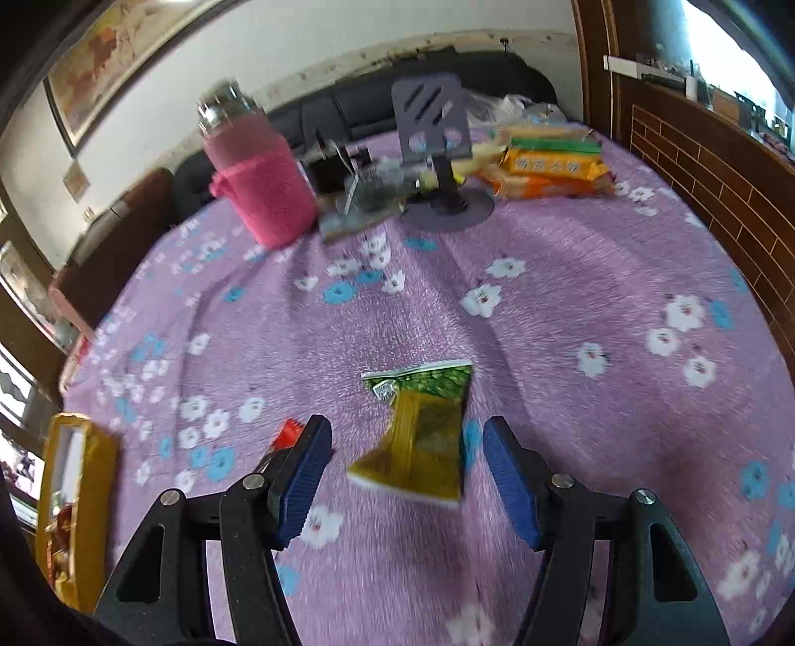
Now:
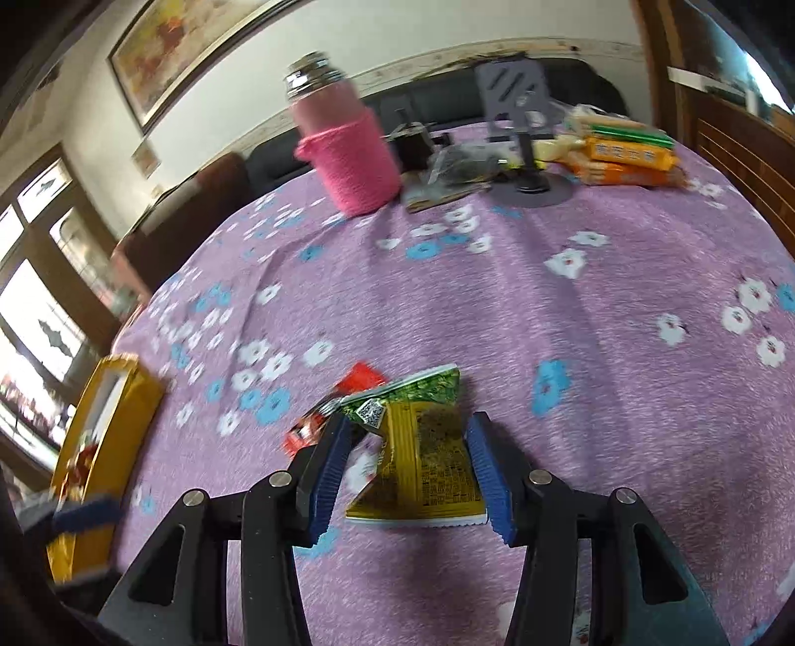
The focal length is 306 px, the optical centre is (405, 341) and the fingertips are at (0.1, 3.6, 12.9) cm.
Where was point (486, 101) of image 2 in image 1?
[401, 122]
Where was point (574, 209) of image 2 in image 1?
[492, 232]
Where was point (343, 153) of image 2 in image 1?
[256, 187]
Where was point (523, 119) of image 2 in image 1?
[440, 138]
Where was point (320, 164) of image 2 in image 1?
[235, 200]
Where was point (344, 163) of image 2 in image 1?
[257, 197]
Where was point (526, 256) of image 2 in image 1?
[441, 294]
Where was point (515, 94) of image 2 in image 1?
[431, 112]
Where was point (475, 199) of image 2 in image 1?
[391, 225]
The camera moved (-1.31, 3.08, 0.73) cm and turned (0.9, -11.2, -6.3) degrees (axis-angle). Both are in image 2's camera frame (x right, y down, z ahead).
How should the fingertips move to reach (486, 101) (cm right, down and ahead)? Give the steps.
Same point in image 1: (401, 122)
Lens distortion: too large to triangulate
Depth by eye ≈ 19.2 cm
Right of the camera ≈ 6.8 cm
Down from the camera ≈ -20.3 cm
From the fingertips = (right, down, depth) - fingertips = (6.8, -20.3, 19.2) - (0.1, 3.6, 12.9) = (6.7, -23.9, 6.3) cm
Would the fingertips close on that exact spot? no
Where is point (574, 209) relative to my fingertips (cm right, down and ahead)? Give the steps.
Same point in image 1: (492, 232)
Lens distortion: too large to triangulate
Depth by eye ≈ 19.3 cm
Right of the camera ≈ 12.9 cm
Down from the camera ≈ -10.1 cm
From the fingertips = (right, down, depth) - fingertips = (12.9, -10.1, 19.3) - (0.1, 3.6, 12.9) = (12.8, -13.7, 6.4) cm
Would the fingertips close on that exact spot? no
